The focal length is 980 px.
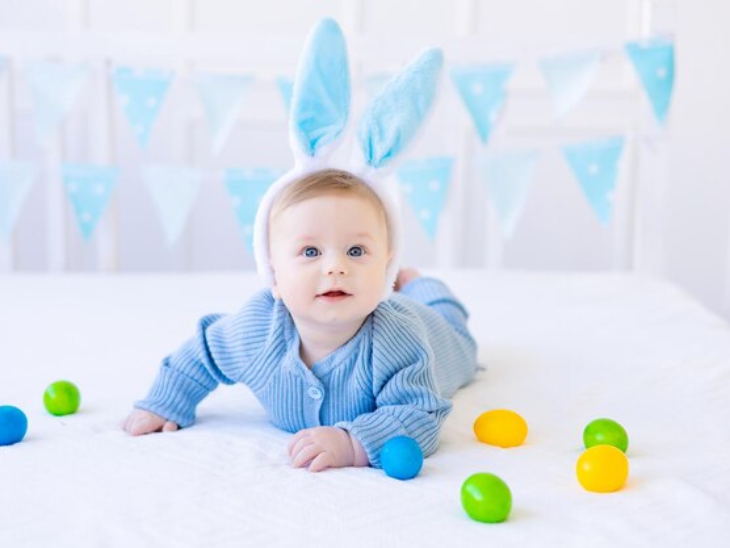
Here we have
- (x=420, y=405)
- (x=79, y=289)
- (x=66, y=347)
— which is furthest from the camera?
(x=79, y=289)

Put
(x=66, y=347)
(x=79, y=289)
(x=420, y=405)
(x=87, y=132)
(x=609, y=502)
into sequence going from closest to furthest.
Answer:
(x=609, y=502) → (x=420, y=405) → (x=66, y=347) → (x=79, y=289) → (x=87, y=132)

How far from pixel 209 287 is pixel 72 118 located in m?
1.03

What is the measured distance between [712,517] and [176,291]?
1.30 meters

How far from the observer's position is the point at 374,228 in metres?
1.01

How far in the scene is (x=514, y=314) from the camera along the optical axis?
5.78 ft

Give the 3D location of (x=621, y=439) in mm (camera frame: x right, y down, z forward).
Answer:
(265, 171, 1017)

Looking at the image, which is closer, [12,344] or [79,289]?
[12,344]

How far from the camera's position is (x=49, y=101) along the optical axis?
207 cm

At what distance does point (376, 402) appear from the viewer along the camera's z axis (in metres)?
1.06

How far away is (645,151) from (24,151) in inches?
66.5

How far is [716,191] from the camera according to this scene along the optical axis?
9.36 ft

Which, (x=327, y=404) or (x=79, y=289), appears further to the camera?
(x=79, y=289)

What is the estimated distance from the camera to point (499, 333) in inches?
63.8

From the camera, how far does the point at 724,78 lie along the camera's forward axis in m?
2.80

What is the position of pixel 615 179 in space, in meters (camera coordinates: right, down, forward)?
(0.51, -0.19, 2.01)

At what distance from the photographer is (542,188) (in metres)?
2.83

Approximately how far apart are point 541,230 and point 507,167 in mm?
848

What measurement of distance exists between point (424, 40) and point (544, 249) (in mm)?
942

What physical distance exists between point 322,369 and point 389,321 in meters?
0.09

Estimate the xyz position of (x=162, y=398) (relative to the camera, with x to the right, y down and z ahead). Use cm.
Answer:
(-23, 14, 111)

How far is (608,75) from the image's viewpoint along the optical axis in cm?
279

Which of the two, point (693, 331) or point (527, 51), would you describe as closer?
point (693, 331)
